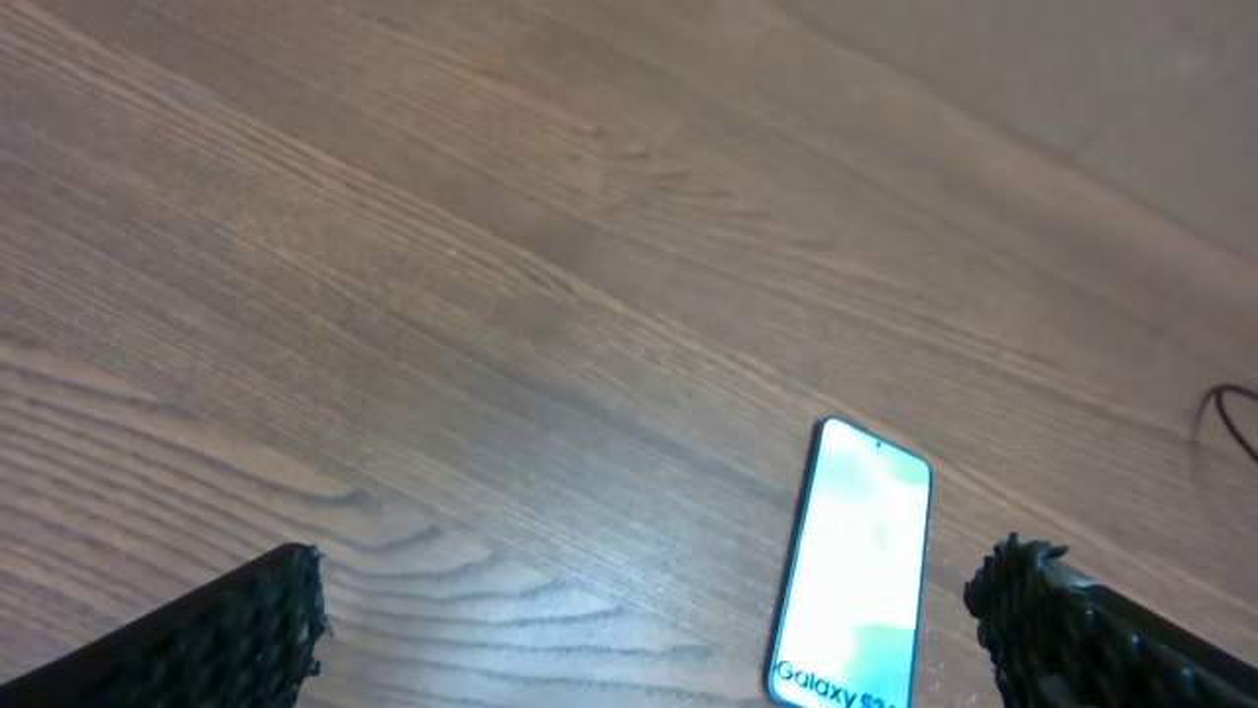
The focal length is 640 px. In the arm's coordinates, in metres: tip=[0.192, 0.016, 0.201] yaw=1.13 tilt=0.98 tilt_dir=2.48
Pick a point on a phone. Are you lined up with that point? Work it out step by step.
Phone: pixel (846, 646)
Going straight down, the gripper lands at: (471, 654)
Offset right in the image ≈ 0.180 m
Offset up in the image ≈ 0.008 m
Image right, in the arm's axes = (cos(yaw), sin(yaw)) = (cos(1.13), sin(1.13)) = (0.427, 0.904)
Image up, in the arm's axes = (-sin(yaw), cos(yaw)) = (-0.904, 0.427)
Move = offset right × image right + offset up × image up = 0.180 × (0.427, 0.904) + 0.008 × (-0.904, 0.427) = (0.070, 0.166) m
Target = tip + move = (0.192, 0.016) + (0.070, 0.166) = (0.262, 0.182) m
Length of the move = √(0.070² + 0.166²) = 0.180 m
Lined up (within 0.02 m)? 0.180 ≥ 0.02, so no
